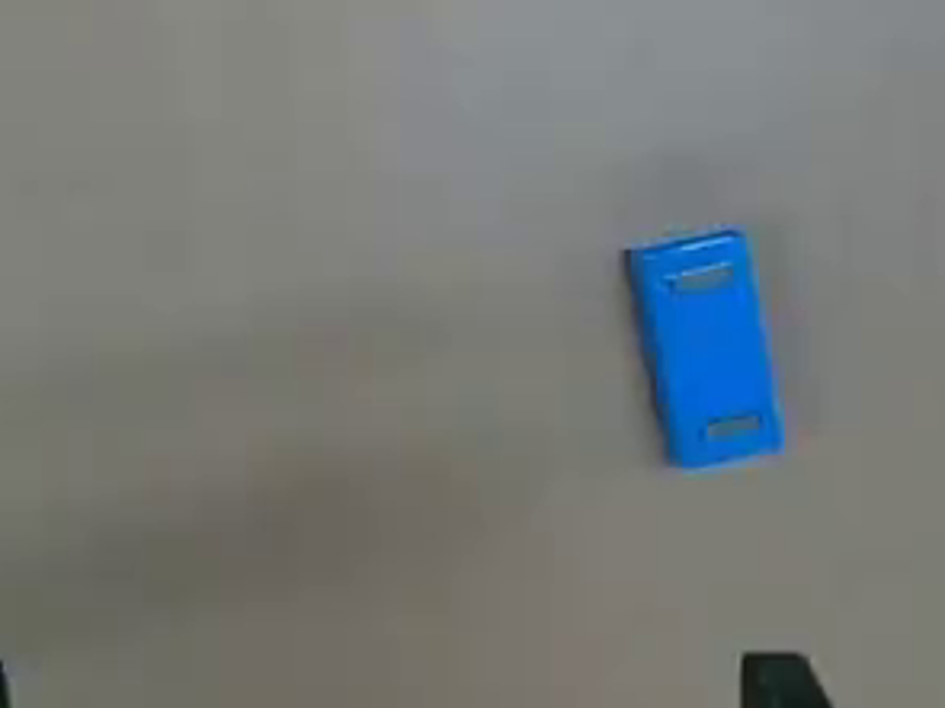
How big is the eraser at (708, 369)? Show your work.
True size ≈ 11.4 cm
Edge pixels: (684, 234), (727, 467)
Apparent size = √((727 - 684)² + (467 - 234)²) = 237 px
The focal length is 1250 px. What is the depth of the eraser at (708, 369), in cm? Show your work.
Distance = focal length × true size / apparent size = 1250 × 11.4 / 237 = 60.1 cm
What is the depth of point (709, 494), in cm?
62.3
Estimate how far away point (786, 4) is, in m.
0.608
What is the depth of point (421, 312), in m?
0.616
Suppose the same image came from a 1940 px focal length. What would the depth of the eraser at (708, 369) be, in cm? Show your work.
Distance = focal length × true size / apparent size = 1940 × 11.4 / 237 = 93.3 cm
